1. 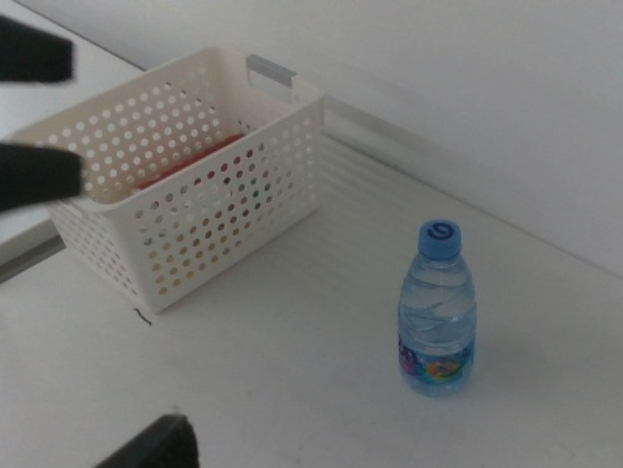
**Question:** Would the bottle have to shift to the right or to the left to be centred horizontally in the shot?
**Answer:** left

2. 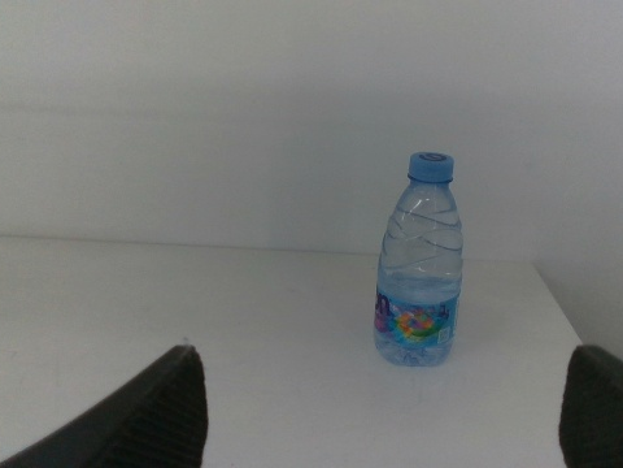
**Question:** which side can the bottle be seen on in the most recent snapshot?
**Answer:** right

